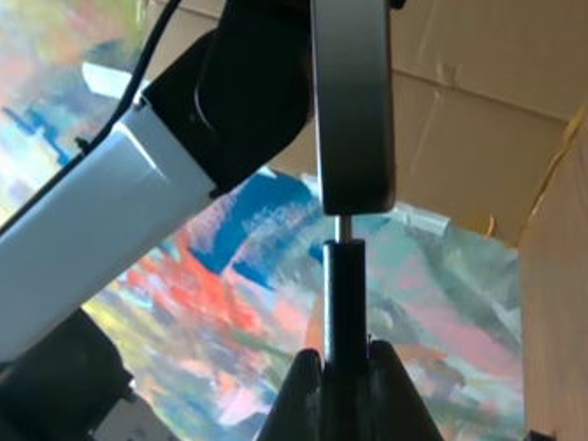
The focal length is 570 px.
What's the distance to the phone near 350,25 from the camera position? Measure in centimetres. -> It's 5.8 cm away.
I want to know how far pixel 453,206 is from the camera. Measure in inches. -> About 32.4 in from the camera.
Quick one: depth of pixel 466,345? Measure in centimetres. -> It's about 98.9 cm away.
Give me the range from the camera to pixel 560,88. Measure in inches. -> 26.3 in or so.
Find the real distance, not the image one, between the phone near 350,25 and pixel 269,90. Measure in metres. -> Estimated: 0.185 m.
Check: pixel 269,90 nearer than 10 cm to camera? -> No
